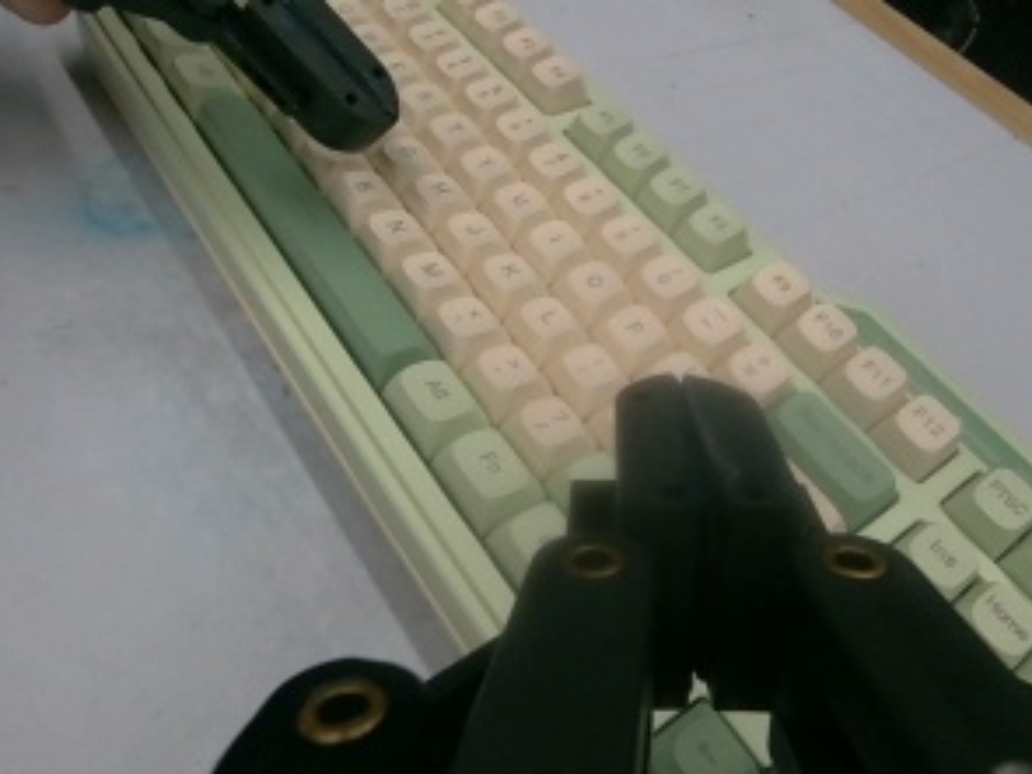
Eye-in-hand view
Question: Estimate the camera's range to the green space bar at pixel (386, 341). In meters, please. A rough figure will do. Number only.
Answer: 0.19

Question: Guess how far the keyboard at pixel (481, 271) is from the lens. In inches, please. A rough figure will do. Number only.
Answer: 8

